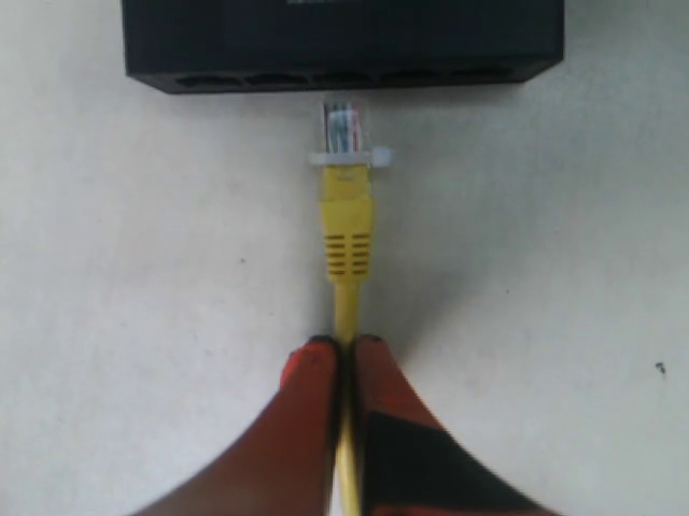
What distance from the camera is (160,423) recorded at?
5.17 inches

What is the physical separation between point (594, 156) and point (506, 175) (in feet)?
0.07

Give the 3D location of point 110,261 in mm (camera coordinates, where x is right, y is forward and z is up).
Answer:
(-56, 128, -7)

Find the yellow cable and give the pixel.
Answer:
(347, 230)

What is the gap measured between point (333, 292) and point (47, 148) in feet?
0.25

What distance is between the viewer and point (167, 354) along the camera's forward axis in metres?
0.13

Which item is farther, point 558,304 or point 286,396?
point 558,304

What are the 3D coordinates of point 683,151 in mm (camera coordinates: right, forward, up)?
(78, 122, 19)

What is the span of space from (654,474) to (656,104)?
8.8cm

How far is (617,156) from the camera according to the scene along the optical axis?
0.12 meters

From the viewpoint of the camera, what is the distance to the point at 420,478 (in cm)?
6.7

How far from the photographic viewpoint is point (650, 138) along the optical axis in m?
0.12

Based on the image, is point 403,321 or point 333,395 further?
point 403,321

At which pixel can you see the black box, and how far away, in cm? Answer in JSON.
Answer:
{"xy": [345, 44], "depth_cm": 9.7}

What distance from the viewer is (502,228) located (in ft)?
0.41

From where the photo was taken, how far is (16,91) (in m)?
0.12

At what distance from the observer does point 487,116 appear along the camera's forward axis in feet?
0.40

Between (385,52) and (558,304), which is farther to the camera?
(558,304)

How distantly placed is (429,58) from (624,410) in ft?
0.31
